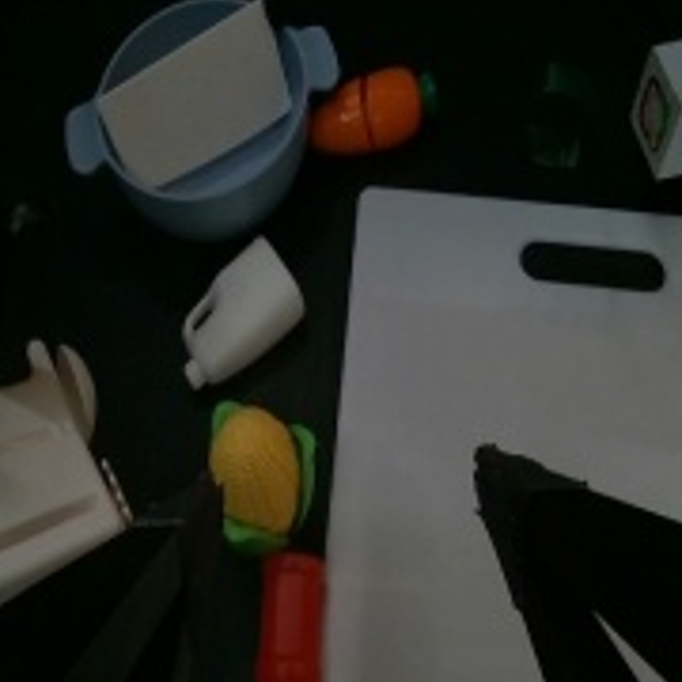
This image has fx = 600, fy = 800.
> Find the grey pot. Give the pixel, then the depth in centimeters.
(x=217, y=210), 32.8 centimetres
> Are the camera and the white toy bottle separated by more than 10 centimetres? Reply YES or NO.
YES
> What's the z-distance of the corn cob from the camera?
24.0 centimetres
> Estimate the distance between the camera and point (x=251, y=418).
24.6 centimetres
